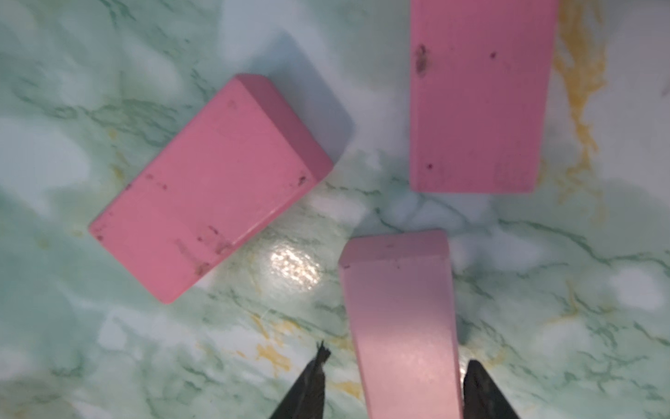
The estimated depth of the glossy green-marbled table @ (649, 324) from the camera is 8 centimetres.
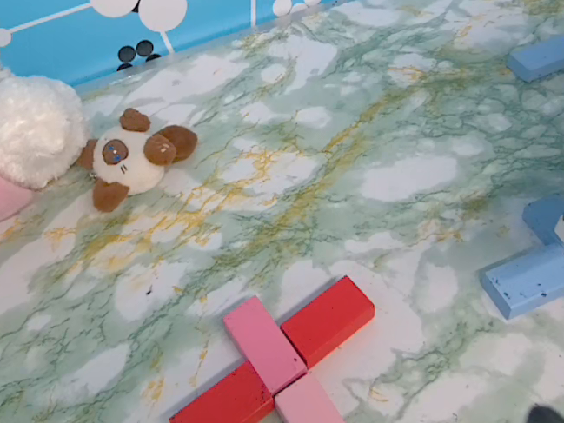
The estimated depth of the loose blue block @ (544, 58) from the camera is 57 centimetres.
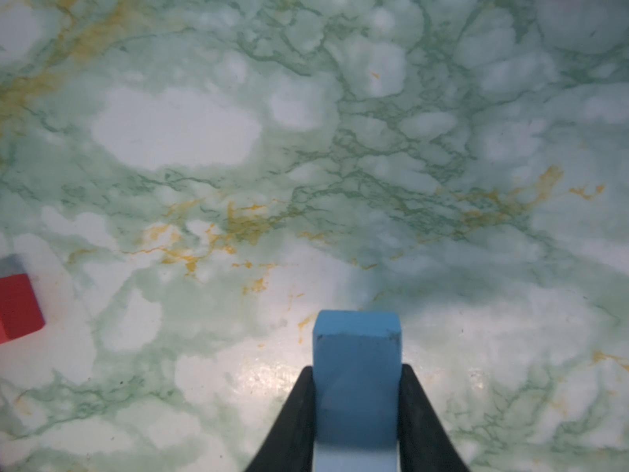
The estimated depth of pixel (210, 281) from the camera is 14 centimetres.
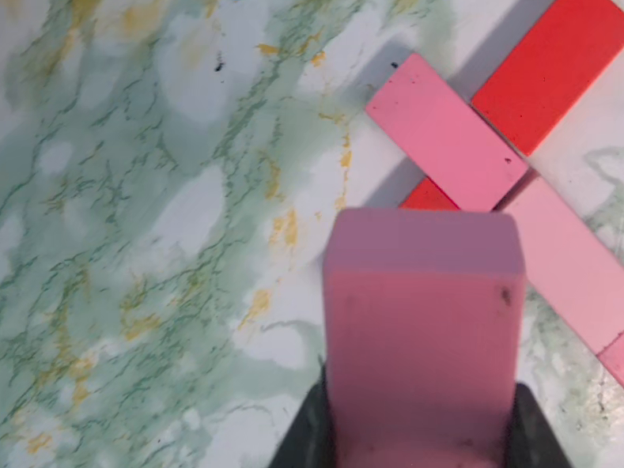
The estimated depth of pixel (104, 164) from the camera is 25 centimetres.
